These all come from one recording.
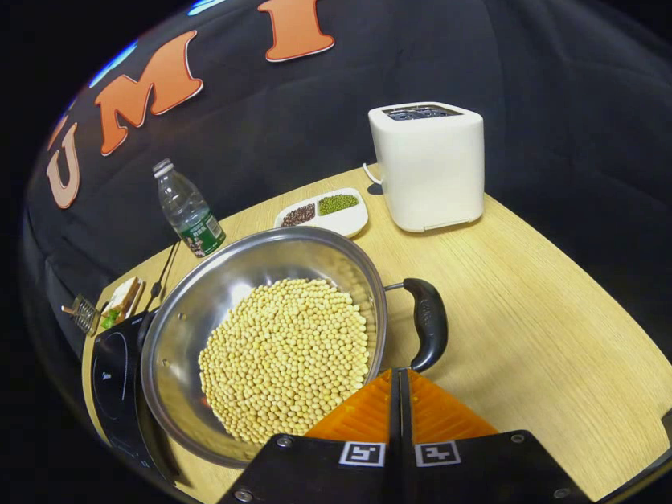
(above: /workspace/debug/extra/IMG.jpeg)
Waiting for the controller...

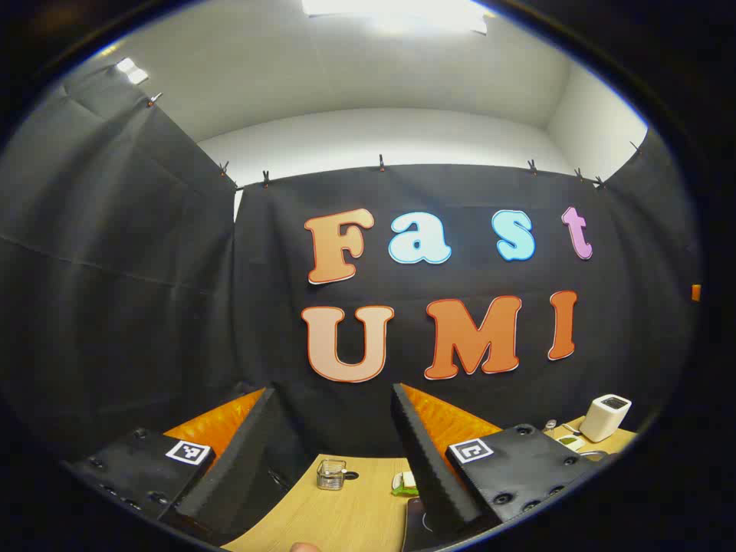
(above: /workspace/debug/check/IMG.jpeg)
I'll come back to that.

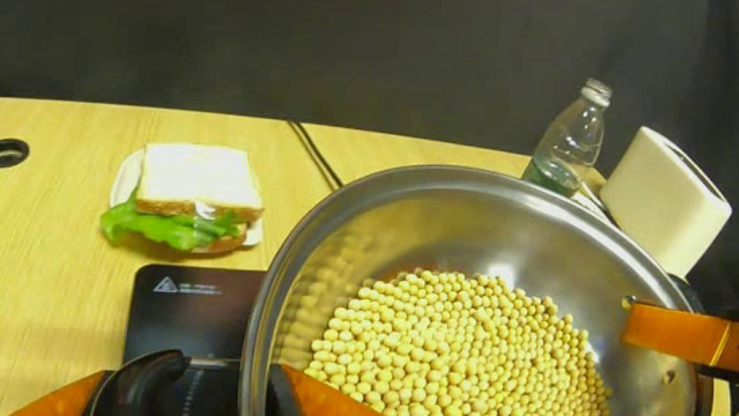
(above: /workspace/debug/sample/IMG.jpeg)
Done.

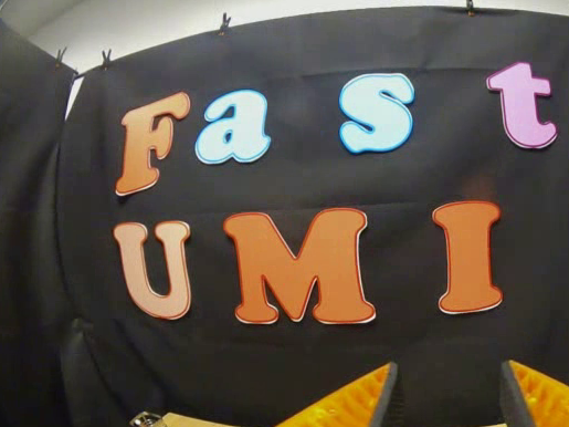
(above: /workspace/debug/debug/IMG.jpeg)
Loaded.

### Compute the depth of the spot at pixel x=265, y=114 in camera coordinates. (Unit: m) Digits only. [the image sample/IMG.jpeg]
0.602

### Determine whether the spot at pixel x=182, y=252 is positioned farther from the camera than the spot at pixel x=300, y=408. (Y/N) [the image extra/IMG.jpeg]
Y

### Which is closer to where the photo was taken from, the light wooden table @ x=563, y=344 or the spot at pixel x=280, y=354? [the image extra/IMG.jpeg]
light wooden table @ x=563, y=344

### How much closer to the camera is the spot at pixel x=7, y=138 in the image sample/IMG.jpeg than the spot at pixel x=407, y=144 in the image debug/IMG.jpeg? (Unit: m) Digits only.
0.430

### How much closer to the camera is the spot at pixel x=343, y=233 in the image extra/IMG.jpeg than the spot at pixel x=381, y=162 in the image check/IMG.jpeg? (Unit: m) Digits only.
0.603

